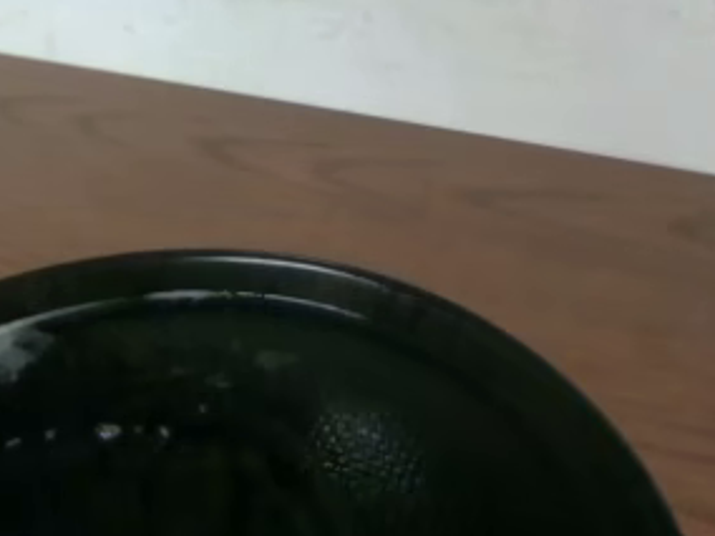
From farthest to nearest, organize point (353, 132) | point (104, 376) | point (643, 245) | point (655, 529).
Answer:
point (353, 132), point (643, 245), point (104, 376), point (655, 529)

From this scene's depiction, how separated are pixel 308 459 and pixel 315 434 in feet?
0.046

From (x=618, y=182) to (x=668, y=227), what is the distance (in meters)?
0.063

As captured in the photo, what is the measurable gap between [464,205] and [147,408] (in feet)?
0.833

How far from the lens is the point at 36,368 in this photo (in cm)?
36.7

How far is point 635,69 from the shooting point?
1.807ft

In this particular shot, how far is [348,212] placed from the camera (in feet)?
1.666

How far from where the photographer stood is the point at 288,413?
13.77 inches

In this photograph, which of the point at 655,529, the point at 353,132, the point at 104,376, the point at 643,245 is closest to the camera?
the point at 655,529

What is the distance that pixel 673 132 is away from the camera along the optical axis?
0.563m

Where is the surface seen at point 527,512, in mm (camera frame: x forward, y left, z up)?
(310, -63, -90)

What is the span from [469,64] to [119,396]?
36.4cm

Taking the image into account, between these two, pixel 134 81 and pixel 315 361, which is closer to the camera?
pixel 315 361

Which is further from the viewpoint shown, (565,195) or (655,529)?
(565,195)

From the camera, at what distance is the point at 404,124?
2.053ft

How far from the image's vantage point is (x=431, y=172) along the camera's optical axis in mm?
559

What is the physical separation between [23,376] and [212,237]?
0.149 meters

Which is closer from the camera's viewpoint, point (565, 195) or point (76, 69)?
point (565, 195)

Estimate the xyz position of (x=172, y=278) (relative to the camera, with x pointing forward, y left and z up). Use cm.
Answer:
(41.6, 9.5, -0.5)

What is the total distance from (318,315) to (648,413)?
0.514 feet

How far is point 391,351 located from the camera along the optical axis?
383mm

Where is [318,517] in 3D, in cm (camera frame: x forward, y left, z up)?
(30.6, 1.5, -9.1)

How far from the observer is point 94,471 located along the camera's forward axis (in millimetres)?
319
